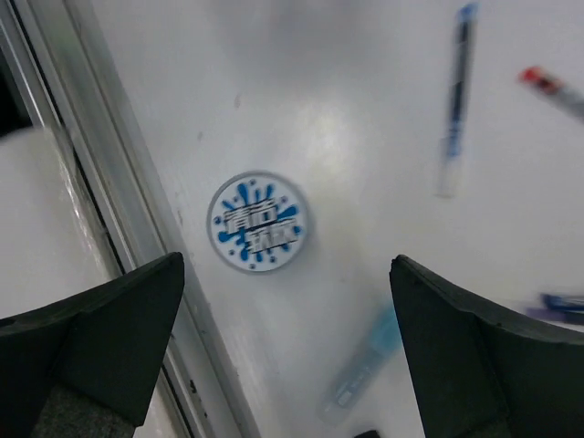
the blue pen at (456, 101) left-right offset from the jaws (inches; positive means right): 4.9
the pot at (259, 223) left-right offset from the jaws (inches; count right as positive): -0.8
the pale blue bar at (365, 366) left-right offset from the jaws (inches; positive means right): 2.2
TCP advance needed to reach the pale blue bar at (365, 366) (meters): 0.009
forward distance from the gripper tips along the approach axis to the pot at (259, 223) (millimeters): 56
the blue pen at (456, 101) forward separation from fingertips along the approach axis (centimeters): 16.2
